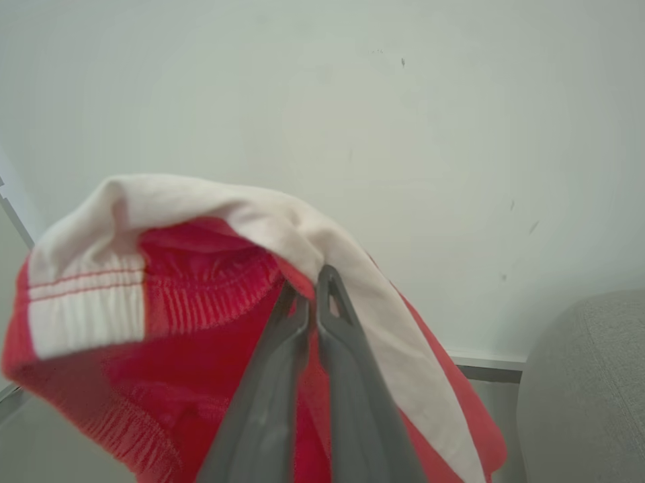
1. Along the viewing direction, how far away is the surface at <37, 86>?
Somewhere near 0.647 m.
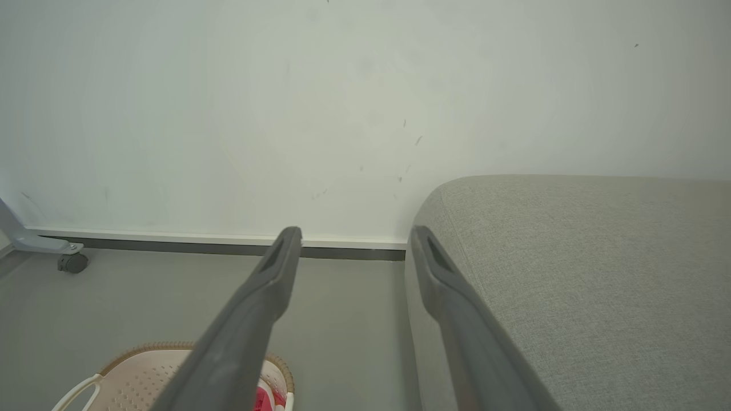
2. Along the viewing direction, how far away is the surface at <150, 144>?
Somewhere near 0.622 m.
